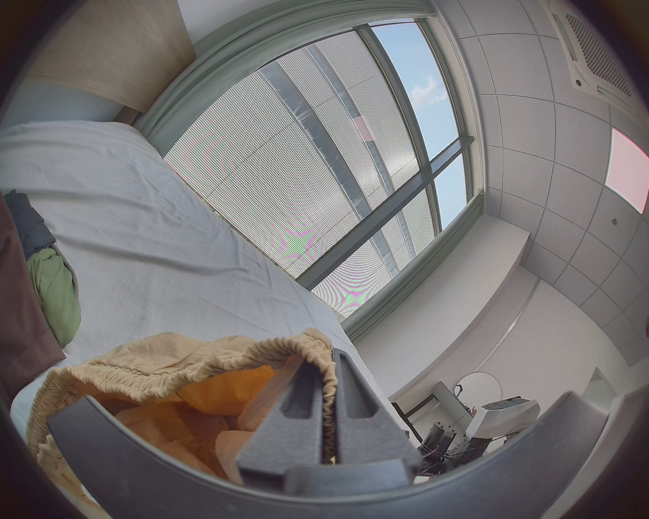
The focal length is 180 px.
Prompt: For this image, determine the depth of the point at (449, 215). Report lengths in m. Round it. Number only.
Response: 2.0

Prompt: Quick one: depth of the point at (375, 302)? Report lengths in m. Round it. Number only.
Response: 1.8

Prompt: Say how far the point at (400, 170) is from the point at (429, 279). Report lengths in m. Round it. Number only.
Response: 1.4

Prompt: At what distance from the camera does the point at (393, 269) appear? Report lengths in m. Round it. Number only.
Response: 1.9

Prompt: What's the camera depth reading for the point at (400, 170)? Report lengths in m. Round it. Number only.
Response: 1.5

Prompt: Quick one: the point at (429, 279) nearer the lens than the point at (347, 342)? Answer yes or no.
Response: no

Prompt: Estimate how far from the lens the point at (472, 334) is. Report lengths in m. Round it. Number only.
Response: 1.9

